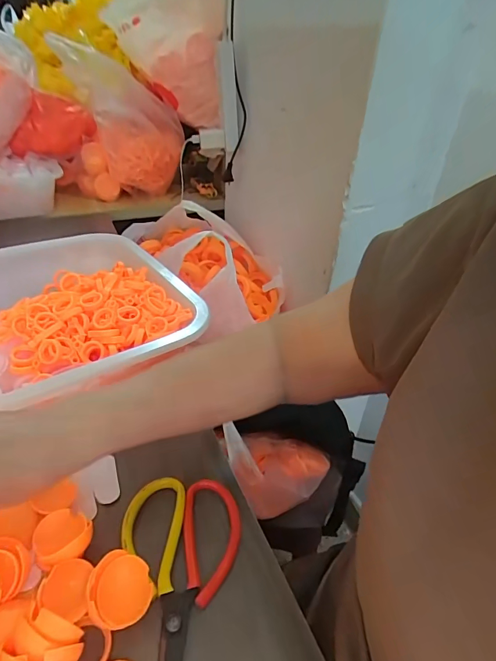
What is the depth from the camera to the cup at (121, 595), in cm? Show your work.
Edges: (119, 549), (119, 631)
Physical span across the line of sight: about 5.6 cm
Span in pixels = 631 - 549 = 82 px
Focal length: about 390 px
Distance = focal length * physical span / span in pixels = 390 * 5.6 / 82 = 26.6 cm
